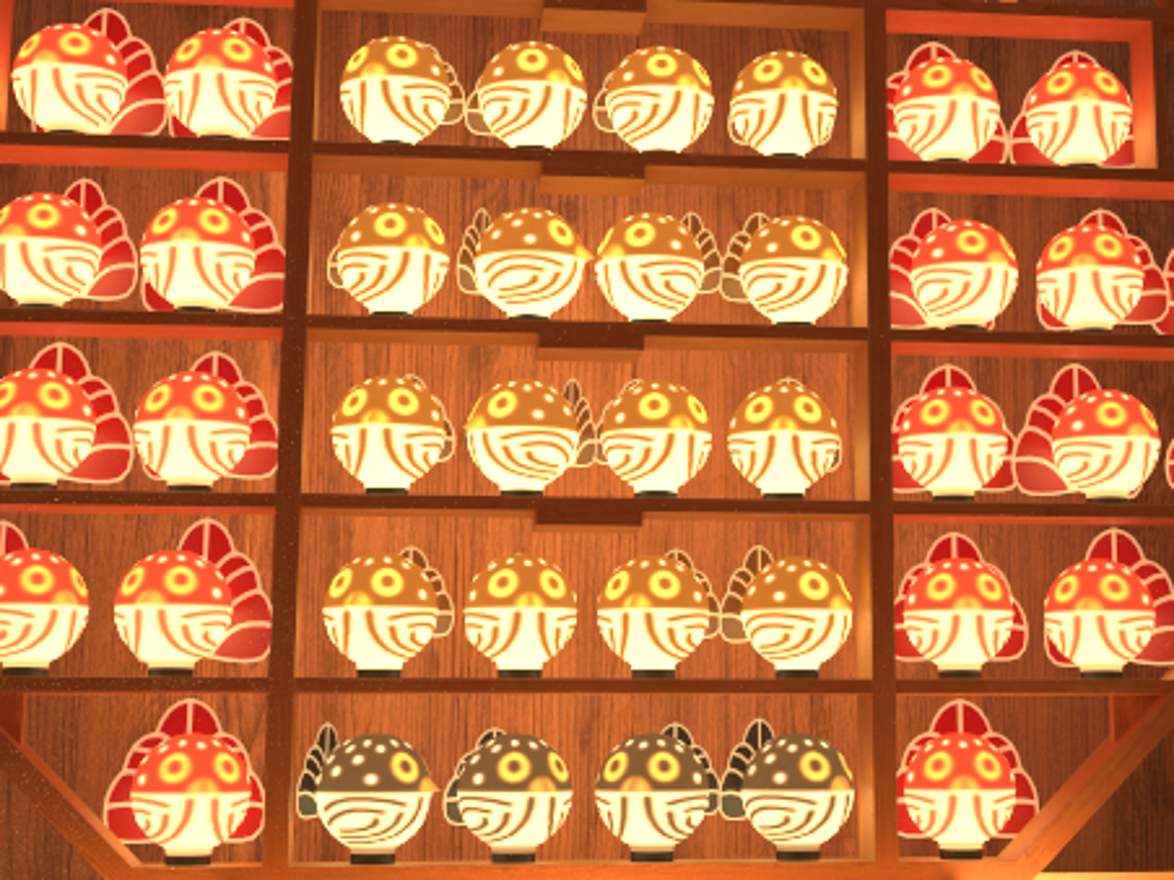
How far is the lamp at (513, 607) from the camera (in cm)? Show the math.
Edge pixels: (518, 553), (518, 676)
True size ~ 15.2 cm
Apparent size = 676 - 553 = 123 px
Focal length ~ 2300 px
Depth = focal length * true size / apparent size = 2300 * 15.2 / 123 = 284.2 cm
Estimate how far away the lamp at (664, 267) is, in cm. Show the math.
Edge pixels: (594, 267), (719, 267)
True size ~ 16.0 cm
Apparent size = 719 - 594 = 125 px
Depth = focal length * true size / apparent size = 2300 * 16.0 / 125 = 294.4 cm
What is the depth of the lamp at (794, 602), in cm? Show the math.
Edge pixels: (730, 577), (839, 647)
True size ~ 16.4 cm
Apparent size = sqrt((839 - 730)**2 + (647 - 577)**2) = 130 px
Depth = focal length * true size / apparent size = 2300 * 16.4 / 130 = 290.2 cm
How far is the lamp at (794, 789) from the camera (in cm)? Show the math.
Edge pixels: (732, 748), (840, 827)
True size ~ 16.6 cm
Apparent size = sqrt((840 - 732)**2 + (827 - 748)**2) = 134 px
Depth = focal length * true size / apparent size = 2300 * 16.6 / 134 = 284.9 cm
